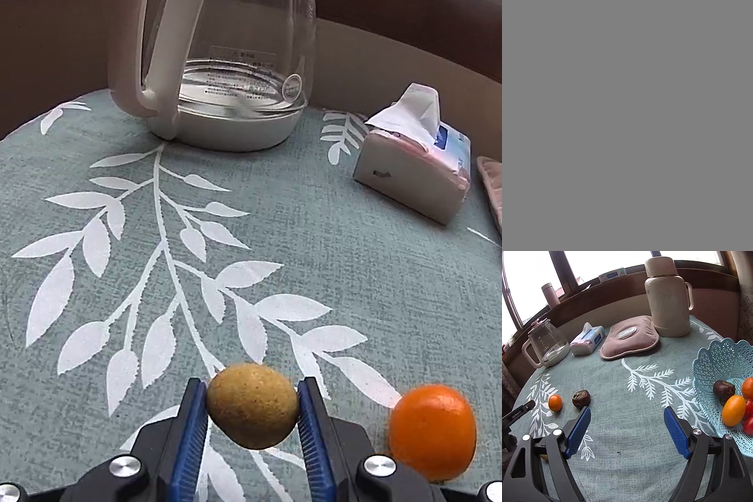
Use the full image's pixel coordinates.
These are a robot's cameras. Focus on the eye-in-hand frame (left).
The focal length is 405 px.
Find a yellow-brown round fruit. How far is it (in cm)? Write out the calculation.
Pixel: (252, 406)
Endpoints: (210, 379), (293, 429)
Span in the image = sqrt((293 - 210)**2 + (429 - 379)**2) = 97 px
Real span ~ 2.8 cm
Distance from the camera = focal length * real span / span in the image = 405 * 2.8 / 97 = 11.7 cm
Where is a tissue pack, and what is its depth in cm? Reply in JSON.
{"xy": [413, 162], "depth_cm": 28.6}
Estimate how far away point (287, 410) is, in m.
0.11
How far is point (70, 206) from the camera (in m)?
0.22
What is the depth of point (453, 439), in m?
0.13
